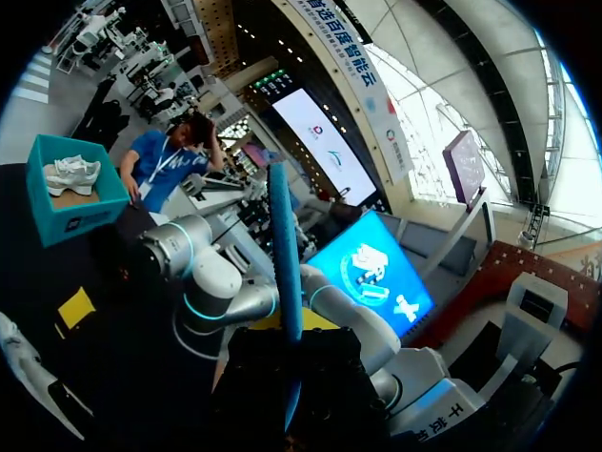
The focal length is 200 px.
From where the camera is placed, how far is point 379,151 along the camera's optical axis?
614.1cm

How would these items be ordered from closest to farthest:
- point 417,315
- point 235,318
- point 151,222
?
point 235,318 → point 151,222 → point 417,315

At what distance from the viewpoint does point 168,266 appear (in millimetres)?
265

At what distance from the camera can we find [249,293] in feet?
1.51

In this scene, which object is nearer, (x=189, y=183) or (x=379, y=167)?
(x=189, y=183)

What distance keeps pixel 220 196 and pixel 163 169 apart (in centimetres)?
277.3

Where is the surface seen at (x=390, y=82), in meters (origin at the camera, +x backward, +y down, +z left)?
(-5.292, -5.094, -3.159)

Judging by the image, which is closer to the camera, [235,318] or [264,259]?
[235,318]

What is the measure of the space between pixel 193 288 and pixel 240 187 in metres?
5.20

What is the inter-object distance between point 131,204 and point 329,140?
6.87m

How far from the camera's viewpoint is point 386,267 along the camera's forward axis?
142.0cm

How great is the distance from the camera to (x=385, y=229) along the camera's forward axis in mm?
1436

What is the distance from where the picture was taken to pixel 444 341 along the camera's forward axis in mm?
1458

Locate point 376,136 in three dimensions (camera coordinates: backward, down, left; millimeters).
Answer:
(-5931, -2978, -2525)

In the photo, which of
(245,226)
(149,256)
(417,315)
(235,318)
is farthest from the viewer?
(245,226)

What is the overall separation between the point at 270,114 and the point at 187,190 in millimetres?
5615

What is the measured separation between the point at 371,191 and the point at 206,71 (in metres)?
7.58

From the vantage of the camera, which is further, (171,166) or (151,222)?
(171,166)

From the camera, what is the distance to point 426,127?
502.6 cm

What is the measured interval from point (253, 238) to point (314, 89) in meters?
6.14

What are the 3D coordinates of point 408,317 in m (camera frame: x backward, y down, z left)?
(-1.386, 0.751, -0.897)

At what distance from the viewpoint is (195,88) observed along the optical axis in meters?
5.31

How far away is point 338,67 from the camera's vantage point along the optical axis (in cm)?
509.6
